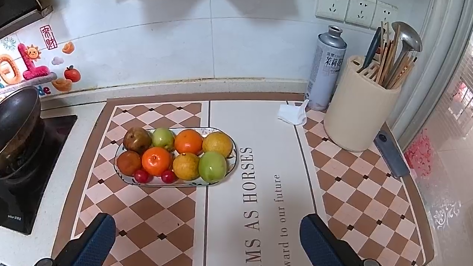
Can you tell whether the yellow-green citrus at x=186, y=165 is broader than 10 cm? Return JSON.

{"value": false}

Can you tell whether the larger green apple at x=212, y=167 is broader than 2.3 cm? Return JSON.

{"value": true}

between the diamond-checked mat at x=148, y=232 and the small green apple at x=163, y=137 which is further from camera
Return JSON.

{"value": "small green apple"}

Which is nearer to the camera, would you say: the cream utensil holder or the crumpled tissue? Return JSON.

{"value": "cream utensil holder"}

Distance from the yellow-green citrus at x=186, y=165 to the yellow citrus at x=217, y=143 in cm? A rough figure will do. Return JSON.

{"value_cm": 8}

